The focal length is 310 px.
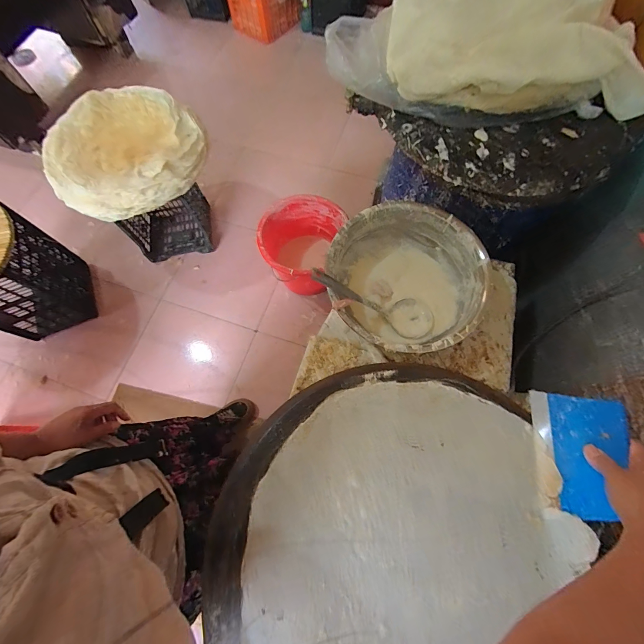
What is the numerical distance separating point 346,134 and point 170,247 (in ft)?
3.519

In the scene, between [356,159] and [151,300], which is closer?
[151,300]

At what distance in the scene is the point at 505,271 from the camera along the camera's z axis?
34.46 inches

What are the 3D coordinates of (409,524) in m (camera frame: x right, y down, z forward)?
(0.117, 0.272, 0.419)

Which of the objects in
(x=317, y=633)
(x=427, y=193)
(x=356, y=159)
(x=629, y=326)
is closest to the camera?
(x=317, y=633)

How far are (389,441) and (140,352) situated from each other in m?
1.402

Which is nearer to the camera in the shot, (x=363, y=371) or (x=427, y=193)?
(x=363, y=371)

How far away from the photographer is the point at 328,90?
5.507ft

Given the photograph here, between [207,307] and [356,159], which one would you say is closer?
[207,307]

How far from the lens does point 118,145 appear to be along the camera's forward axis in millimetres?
1082

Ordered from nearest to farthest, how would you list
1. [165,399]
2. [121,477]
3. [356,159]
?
1. [121,477]
2. [165,399]
3. [356,159]

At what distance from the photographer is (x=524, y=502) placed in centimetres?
42.8

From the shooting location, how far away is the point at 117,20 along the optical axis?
72.84 inches

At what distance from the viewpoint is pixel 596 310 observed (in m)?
0.756

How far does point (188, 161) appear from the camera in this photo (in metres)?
1.096

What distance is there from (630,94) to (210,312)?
1.534 metres

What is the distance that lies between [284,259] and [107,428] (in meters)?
1.154

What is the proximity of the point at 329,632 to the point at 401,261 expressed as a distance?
2.516ft

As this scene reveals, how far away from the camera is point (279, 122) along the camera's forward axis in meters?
1.913

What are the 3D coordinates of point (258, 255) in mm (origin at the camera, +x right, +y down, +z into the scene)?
(-315, -328, 1547)

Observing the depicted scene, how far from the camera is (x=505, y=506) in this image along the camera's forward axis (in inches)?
16.84

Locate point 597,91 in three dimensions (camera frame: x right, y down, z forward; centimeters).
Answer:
(59.0, -49.4, 66.9)

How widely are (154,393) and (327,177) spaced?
1.440m
